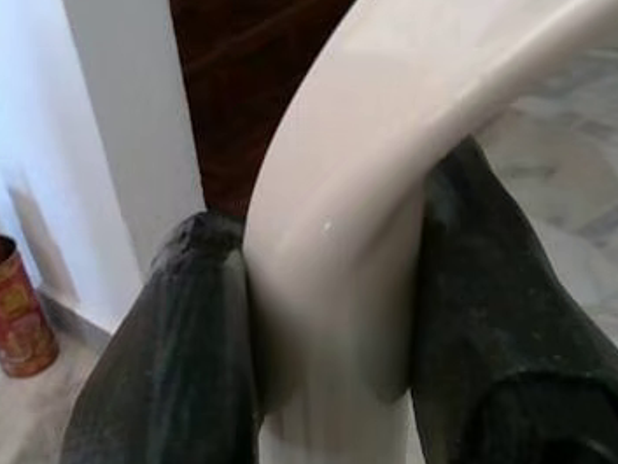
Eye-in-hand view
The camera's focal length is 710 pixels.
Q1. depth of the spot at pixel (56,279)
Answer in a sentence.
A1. The z-distance from the camera to the spot at pixel (56,279) is 1106 mm.

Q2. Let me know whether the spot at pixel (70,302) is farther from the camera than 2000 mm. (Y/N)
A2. N.

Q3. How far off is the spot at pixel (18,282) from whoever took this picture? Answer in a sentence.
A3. The spot at pixel (18,282) lies at roughly 1019 mm from the camera.

